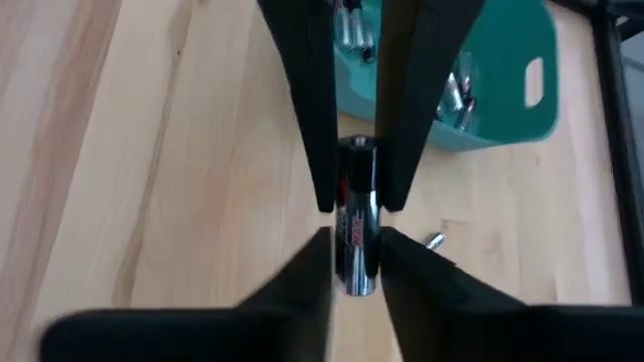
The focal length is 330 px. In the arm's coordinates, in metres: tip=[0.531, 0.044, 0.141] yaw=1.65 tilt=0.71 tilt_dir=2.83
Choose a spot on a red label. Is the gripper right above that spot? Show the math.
Red label: pixel (358, 217)
Spot straight below the gripper: (356, 238)
Error right in the image ≈ -0.008 m
Error up in the image ≈ 0.004 m
Image right, in the arm's axes = (cos(yaw), sin(yaw)) = (cos(1.65), sin(1.65)) = (-0.079, 0.997)
Image up, in the arm's axes = (-sin(yaw), cos(yaw)) = (-0.997, -0.079)
Move = error right × image right + error up × image up = -0.008 × (-0.079, 0.997) + 0.004 × (-0.997, -0.079) = (-0.003, -0.008) m
Target = tip + move = (0.531, 0.044) + (-0.003, -0.008) = (0.528, 0.036) m
Distance to move = √((-0.003)² + (-0.008)²) = 0.009 m
Lined up (within 0.02 m)? 0.009 < 0.02, so yes
